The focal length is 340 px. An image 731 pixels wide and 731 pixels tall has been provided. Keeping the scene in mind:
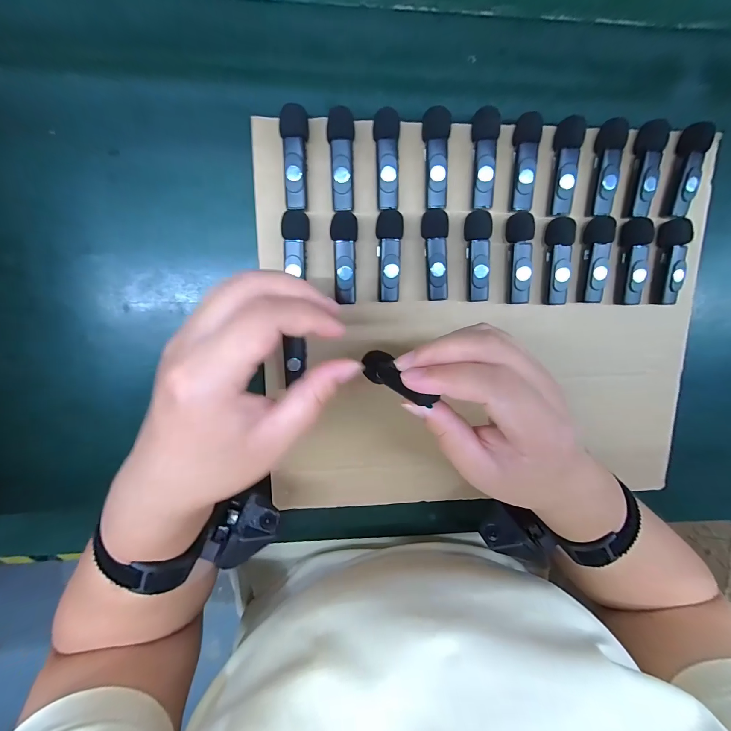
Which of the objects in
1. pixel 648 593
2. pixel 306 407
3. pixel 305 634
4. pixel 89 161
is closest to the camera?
pixel 306 407

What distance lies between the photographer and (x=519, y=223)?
0.247 metres

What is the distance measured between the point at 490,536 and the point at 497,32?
1.206 ft

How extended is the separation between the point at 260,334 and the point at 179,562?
0.165 meters

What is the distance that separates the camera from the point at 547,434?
0.511 ft

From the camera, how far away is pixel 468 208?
0.248m

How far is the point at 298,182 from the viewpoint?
8.95 inches

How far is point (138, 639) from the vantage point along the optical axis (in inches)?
8.93

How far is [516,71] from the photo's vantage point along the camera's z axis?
0.781 ft

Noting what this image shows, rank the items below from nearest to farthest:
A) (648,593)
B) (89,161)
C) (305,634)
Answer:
(305,634) → (89,161) → (648,593)

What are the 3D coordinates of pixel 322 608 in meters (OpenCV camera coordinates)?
(-0.026, 0.148, 0.211)

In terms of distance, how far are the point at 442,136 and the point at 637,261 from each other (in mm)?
174

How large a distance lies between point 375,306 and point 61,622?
307 mm

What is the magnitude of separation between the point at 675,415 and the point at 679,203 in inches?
6.96

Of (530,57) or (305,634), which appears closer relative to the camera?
(305,634)

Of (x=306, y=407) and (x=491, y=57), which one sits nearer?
(x=306, y=407)

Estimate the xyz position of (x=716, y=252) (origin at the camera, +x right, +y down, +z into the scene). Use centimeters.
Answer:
(28.1, -9.1, 26.9)

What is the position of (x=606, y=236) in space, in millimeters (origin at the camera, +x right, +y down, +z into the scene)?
(180, -96, 249)

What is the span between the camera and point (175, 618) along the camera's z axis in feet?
0.781

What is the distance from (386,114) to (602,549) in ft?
1.070

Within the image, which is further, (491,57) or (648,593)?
(648,593)

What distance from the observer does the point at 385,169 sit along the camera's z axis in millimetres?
229

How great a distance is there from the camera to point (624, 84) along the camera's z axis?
242 mm
